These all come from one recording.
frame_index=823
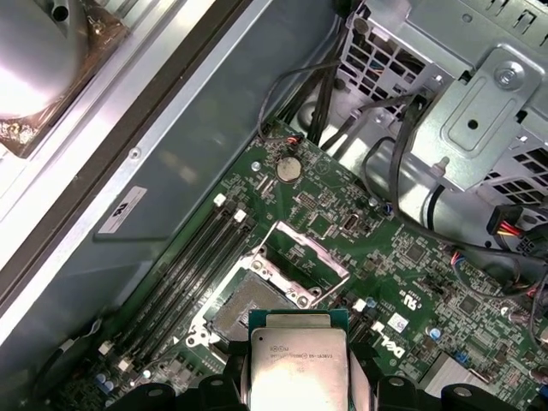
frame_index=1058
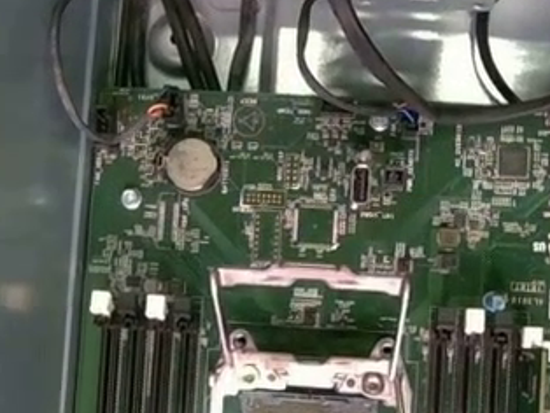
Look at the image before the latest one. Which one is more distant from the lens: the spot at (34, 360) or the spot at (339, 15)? spot at (339, 15)
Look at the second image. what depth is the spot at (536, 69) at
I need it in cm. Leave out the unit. 27.5
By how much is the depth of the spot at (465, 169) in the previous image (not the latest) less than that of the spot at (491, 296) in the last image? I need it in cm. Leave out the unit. 5.6
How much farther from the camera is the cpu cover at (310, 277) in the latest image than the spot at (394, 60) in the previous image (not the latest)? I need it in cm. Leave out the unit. 3.7
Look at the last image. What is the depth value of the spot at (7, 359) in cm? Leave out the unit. 22.1
